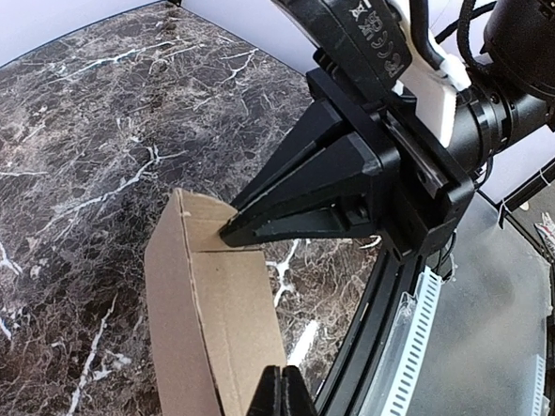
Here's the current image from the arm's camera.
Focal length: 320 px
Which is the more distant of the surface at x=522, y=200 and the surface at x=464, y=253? surface at x=522, y=200
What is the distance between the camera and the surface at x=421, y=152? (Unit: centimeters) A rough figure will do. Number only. 12
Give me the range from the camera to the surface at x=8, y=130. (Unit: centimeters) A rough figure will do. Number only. 34
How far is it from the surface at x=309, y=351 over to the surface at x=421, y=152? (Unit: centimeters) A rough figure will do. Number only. 29
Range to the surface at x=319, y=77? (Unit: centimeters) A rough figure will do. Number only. 15
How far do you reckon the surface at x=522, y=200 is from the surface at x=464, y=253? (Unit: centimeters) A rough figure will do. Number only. 27
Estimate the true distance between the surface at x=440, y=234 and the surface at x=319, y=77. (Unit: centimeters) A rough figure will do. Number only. 9
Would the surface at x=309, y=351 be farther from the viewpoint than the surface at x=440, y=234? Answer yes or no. yes
